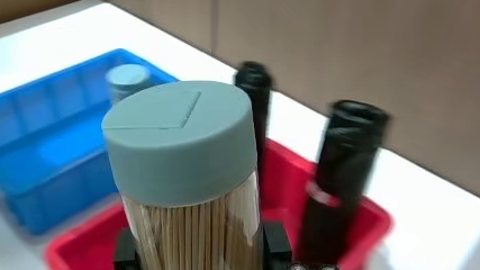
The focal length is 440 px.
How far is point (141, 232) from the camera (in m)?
0.136
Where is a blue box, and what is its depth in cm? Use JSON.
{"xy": [34, 136], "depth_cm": 56.7}
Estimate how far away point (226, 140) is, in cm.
12.0
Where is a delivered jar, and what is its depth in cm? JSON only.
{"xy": [179, 138], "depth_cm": 11.7}
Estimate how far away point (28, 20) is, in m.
0.872
